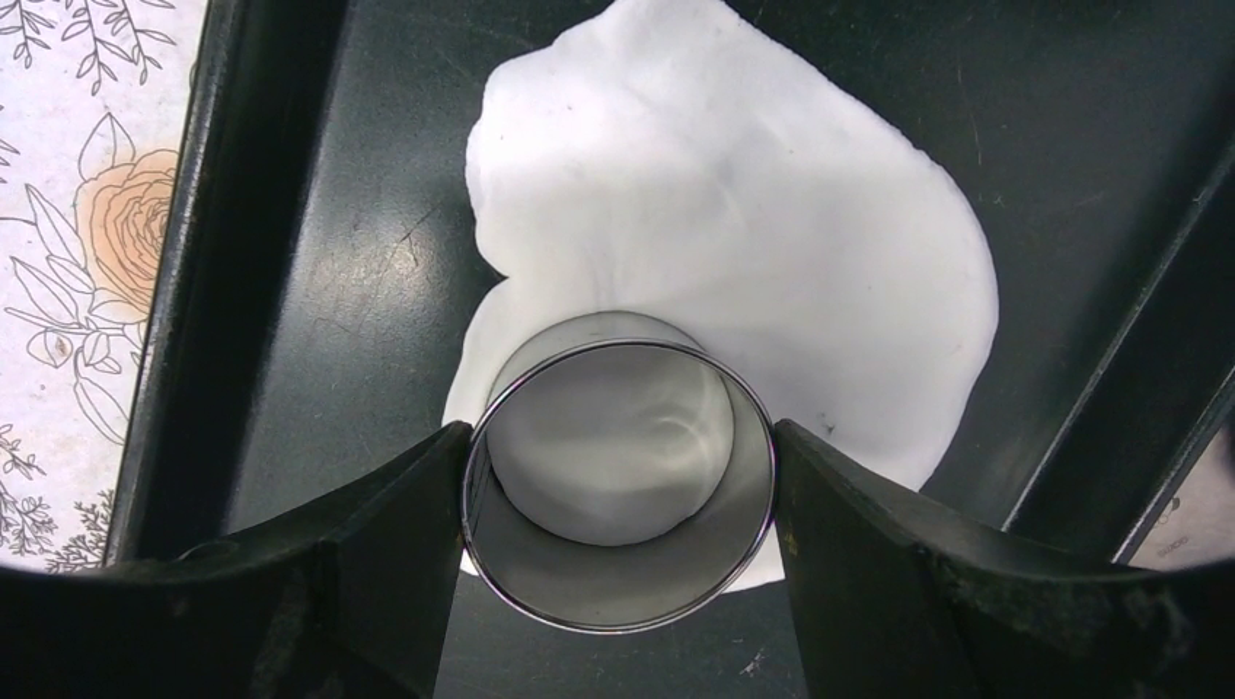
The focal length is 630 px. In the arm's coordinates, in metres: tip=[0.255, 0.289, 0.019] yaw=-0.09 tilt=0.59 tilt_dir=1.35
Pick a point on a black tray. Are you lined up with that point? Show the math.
Black tray: at (1060, 101)
Spot straight below the gripper: (617, 419)
Error right in the image ~ 0.111 m
Error up in the image ~ 0.076 m
Image right, in the arm's axes = (cos(yaw), sin(yaw)) = (cos(-0.09), sin(-0.09)) = (0.996, -0.090)
Image up, in the arm's axes = (-sin(yaw), cos(yaw)) = (0.090, 0.996)
Move = error right * image right + error up * image up = 0.111 * (0.996, -0.090) + 0.076 * (0.090, 0.996) = (0.117, 0.066) m
Goal = tip + move = (0.255, 0.289) + (0.117, 0.066) = (0.372, 0.355) m
Distance to move = sqrt(0.117**2 + 0.066**2) = 0.134 m
Lined up (within 0.02 m)? 0.134 >= 0.02, so no
